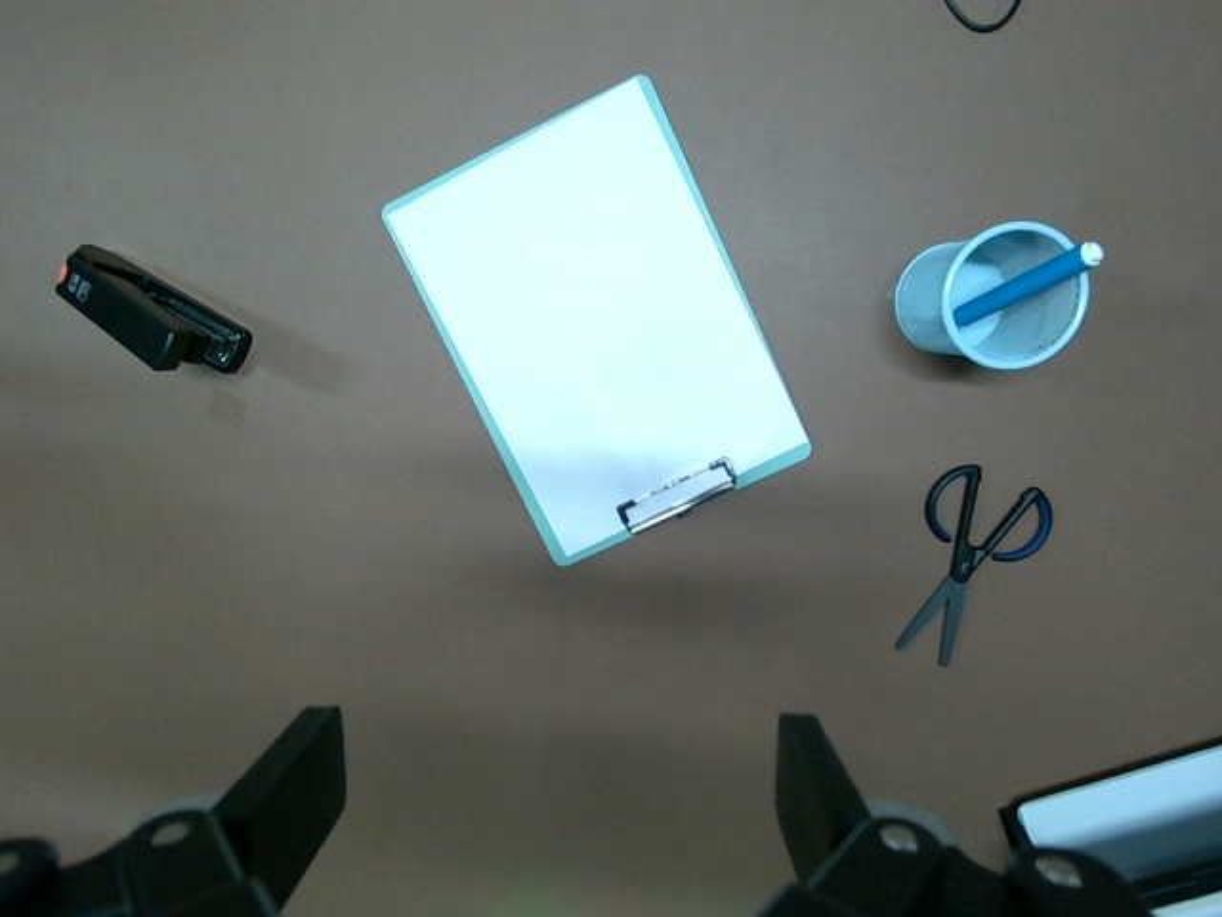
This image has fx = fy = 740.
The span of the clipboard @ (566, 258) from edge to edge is 8.8 in.
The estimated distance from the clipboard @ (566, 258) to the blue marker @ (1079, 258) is 13.2 in.
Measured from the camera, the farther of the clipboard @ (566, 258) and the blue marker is the clipboard.
